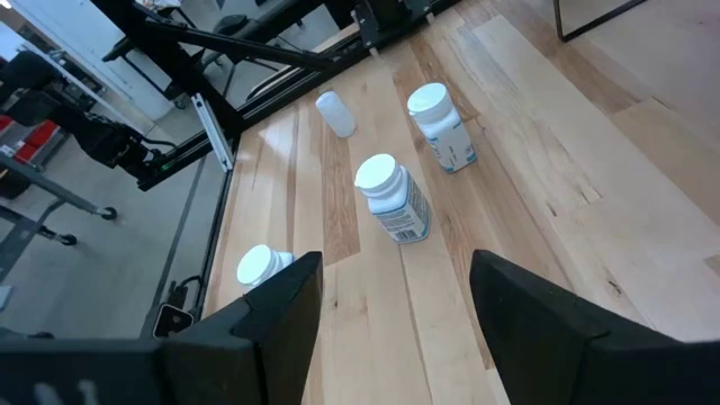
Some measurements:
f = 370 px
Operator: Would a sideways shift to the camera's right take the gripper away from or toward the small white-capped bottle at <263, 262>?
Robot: away from
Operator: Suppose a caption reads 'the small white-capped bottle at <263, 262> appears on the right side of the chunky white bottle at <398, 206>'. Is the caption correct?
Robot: no
